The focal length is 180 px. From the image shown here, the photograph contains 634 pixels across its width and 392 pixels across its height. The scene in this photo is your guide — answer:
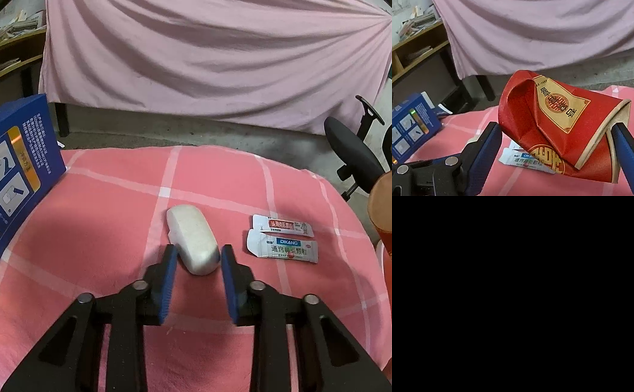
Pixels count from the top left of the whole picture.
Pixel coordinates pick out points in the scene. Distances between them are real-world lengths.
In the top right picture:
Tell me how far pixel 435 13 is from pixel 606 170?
51.80 inches

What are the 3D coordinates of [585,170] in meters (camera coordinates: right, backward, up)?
(0.040, -0.096, -0.044)

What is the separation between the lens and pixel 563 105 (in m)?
0.11

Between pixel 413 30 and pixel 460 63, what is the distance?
1.261ft

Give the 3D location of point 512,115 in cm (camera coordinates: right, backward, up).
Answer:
(-0.1, -11.7, -1.1)

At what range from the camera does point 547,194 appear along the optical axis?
0.525ft

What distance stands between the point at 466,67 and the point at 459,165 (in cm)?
117.1

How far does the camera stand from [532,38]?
0.96 metres

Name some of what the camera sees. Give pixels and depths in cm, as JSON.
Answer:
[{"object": "crushed red paper cup", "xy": [559, 124], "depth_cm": 10.5}]

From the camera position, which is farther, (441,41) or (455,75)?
(455,75)

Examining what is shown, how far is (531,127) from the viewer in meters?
0.11

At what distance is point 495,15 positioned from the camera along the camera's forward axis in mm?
955

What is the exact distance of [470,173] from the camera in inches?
3.07

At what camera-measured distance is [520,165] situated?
20.9cm

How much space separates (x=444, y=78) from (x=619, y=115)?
151.1cm

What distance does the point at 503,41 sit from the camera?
1.03 metres

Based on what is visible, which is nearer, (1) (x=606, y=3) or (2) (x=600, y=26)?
(1) (x=606, y=3)
